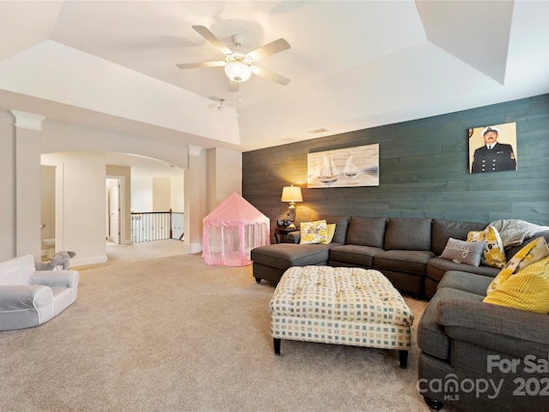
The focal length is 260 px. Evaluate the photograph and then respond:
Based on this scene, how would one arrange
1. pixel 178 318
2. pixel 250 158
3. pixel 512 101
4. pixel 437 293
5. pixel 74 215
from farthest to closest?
pixel 250 158, pixel 74 215, pixel 512 101, pixel 178 318, pixel 437 293

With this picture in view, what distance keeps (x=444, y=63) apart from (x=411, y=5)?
3.04ft

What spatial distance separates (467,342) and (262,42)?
3149 mm

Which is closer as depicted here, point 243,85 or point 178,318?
point 178,318

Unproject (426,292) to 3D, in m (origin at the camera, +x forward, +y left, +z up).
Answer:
(3.01, -1.79, -1.02)

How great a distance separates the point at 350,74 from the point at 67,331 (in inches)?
166

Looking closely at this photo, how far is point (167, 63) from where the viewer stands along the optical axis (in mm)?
3285

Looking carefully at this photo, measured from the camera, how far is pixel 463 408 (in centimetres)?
140

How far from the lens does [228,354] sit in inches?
80.3

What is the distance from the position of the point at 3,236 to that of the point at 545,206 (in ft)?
23.1

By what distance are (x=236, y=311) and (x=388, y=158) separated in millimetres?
3367

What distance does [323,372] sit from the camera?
1.82 metres

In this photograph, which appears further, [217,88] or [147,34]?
[217,88]

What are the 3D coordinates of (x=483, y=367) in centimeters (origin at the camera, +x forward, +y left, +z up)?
(135, -110, -85)

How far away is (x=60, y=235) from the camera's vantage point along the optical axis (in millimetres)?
4996

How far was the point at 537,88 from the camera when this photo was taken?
2898mm

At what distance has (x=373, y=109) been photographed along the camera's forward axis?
12.3 ft

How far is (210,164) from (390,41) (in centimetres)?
443

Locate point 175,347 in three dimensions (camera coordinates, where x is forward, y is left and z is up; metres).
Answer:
(2.15, 0.82, -1.17)

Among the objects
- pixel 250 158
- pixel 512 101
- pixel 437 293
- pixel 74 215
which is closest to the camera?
pixel 437 293

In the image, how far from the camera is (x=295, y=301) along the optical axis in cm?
198

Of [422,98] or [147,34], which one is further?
[422,98]

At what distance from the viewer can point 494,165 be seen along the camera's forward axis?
11.1 feet
